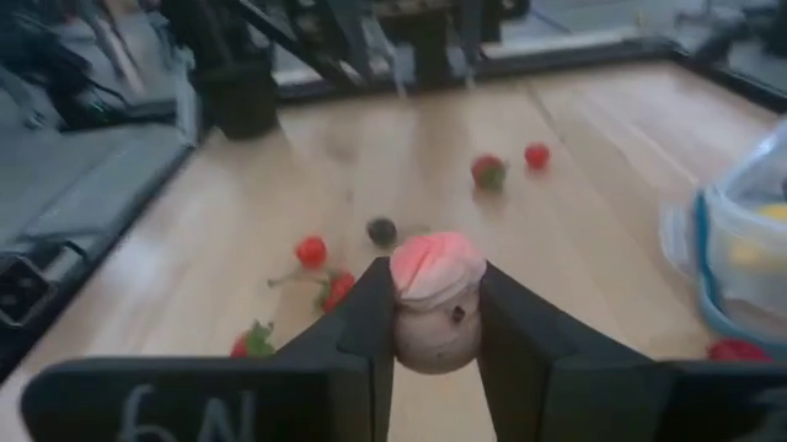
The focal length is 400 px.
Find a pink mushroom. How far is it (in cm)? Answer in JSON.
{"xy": [435, 298], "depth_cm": 8.4}
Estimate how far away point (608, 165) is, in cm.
40.6
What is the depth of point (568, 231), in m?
0.332
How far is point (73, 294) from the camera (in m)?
0.344
